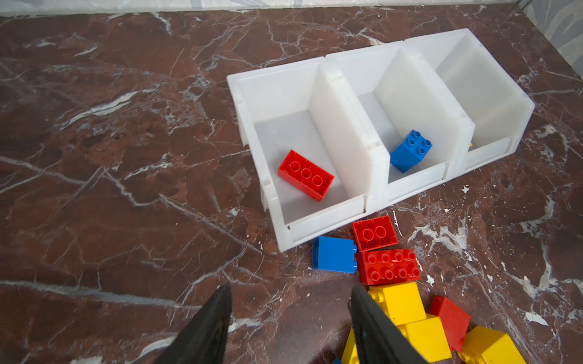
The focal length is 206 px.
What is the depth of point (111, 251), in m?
0.222
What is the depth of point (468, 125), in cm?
23.6
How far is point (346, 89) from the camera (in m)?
0.235
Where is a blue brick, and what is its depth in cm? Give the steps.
Pixel: (410, 149)
Edges: (400, 143), (420, 161)
Size in pixels = √((420 - 400)² + (161 - 143)²) = 27 px
Physical size ≈ 3.3 cm
Distance = focal length × physical size / size in pixels = 206 × 3.3 / 27 = 25.2 cm
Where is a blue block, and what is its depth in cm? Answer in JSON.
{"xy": [334, 258], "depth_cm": 21.5}
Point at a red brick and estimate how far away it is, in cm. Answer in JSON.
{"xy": [305, 175], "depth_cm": 25.9}
